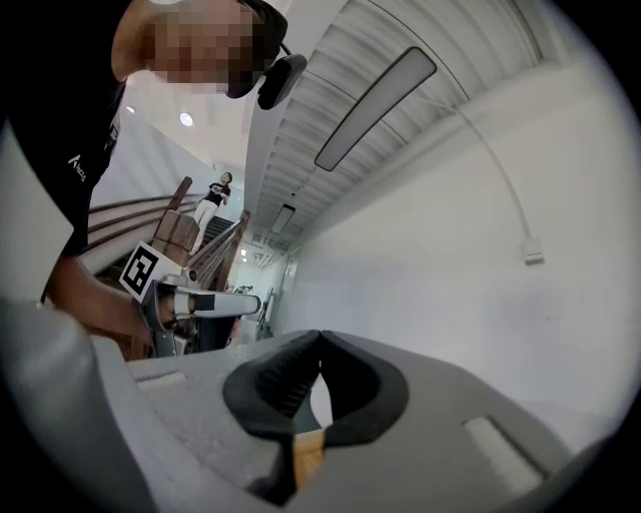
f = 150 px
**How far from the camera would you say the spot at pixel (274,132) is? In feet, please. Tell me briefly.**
The camera is separated from the spot at pixel (274,132) by 4.6ft.

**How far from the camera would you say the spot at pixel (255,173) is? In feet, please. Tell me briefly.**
The camera is separated from the spot at pixel (255,173) by 6.9ft.

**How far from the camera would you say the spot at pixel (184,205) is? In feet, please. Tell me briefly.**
The camera is separated from the spot at pixel (184,205) by 9.7ft.

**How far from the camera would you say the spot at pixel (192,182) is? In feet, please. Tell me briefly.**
The camera is separated from the spot at pixel (192,182) by 10.1ft.

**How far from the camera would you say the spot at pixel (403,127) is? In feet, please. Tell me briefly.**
The camera is separated from the spot at pixel (403,127) by 4.0ft.

